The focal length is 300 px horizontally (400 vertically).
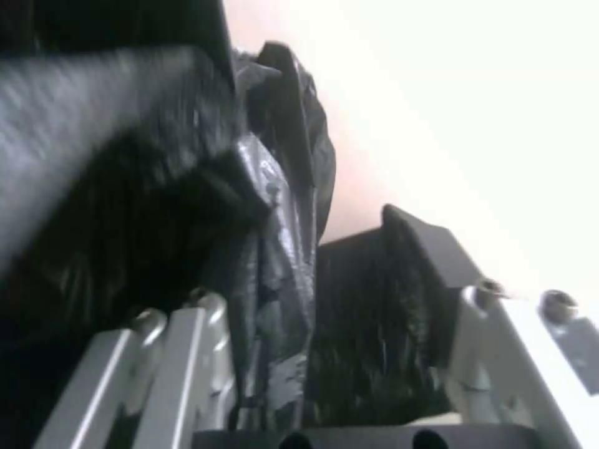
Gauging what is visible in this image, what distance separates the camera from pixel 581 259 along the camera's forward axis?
42.1 centimetres

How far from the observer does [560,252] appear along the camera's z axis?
0.427 m

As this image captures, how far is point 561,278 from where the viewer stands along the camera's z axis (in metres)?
0.424

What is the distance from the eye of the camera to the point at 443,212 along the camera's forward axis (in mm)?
445

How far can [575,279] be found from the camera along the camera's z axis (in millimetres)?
420
